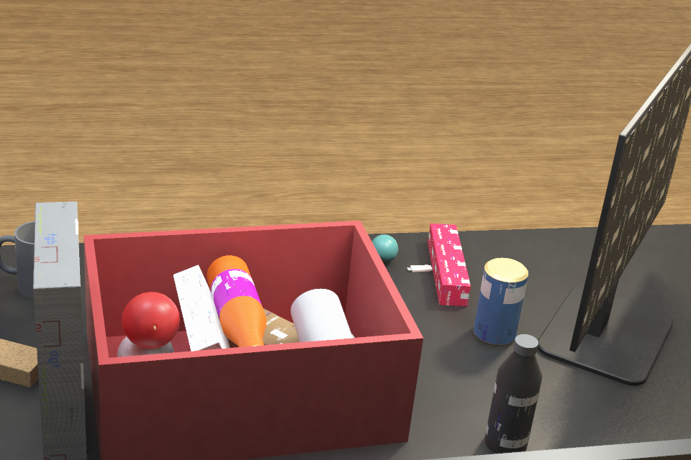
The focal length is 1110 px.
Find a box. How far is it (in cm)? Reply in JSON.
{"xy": [448, 265], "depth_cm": 181.4}
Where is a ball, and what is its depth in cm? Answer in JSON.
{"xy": [386, 247], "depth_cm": 185.0}
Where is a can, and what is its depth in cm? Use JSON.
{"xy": [500, 301], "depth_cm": 165.4}
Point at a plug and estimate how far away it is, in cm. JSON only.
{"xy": [419, 268], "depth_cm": 186.5}
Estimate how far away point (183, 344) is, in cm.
162.6
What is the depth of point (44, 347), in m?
1.259
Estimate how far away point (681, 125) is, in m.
1.767
